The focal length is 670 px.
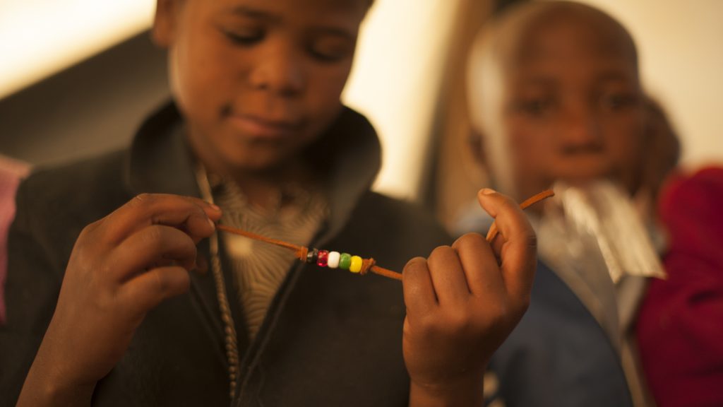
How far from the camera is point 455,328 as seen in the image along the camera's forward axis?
17.1 inches

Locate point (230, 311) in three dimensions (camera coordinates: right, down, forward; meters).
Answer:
(-0.11, 0.09, 0.54)

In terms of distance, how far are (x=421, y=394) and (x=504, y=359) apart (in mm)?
199

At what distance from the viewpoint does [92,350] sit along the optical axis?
0.43 metres

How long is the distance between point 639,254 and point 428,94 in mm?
456

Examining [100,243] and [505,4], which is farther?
[505,4]

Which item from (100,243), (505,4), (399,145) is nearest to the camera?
(100,243)

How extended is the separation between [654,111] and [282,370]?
2.66 ft

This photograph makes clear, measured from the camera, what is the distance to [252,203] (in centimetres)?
66

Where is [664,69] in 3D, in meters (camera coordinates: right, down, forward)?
(0.51, -0.22, 1.12)

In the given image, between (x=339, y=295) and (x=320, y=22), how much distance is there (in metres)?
0.23

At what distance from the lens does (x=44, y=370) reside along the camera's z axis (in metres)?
0.45

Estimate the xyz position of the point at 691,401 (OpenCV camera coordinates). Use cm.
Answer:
(33, 20, 67)

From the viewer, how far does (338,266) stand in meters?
0.48

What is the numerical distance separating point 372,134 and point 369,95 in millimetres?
300

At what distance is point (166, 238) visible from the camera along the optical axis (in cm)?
43

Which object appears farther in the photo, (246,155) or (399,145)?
(399,145)

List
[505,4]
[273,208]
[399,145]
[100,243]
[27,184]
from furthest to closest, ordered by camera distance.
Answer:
[505,4] > [399,145] > [273,208] > [27,184] > [100,243]

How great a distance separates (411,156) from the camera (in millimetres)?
1045

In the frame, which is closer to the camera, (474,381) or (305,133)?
(474,381)

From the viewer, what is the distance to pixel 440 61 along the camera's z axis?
1102 millimetres

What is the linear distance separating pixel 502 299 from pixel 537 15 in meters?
0.53

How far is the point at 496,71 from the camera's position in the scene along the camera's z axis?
0.88 m
